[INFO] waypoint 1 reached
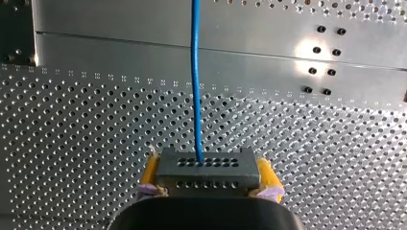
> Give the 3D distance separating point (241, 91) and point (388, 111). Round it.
It comes to 0.24 m.
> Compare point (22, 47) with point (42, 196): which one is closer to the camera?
It's point (22, 47).
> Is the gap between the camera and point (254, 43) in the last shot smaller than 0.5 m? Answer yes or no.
yes
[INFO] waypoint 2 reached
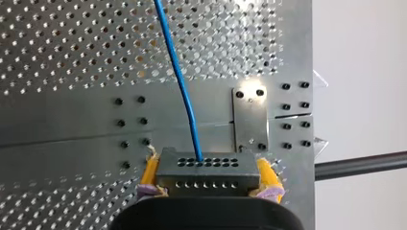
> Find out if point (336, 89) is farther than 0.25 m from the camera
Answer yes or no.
yes
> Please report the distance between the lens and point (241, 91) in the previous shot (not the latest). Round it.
It's roughly 0.45 m from the lens.
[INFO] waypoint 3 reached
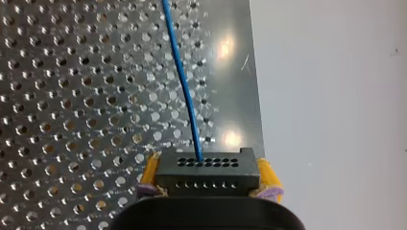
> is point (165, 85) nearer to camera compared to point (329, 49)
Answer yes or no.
yes
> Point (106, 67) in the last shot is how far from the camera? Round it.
0.28 m, roughly.
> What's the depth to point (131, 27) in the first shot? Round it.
It's 0.42 m away.
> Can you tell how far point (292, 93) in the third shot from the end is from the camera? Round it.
Maybe 0.45 m.
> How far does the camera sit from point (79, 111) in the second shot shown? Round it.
It's 0.39 m away.
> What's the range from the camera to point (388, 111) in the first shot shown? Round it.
I'd estimate 0.46 m.
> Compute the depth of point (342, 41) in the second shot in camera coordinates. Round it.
Maybe 0.45 m.
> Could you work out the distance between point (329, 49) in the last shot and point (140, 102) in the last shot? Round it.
Estimated: 0.23 m.
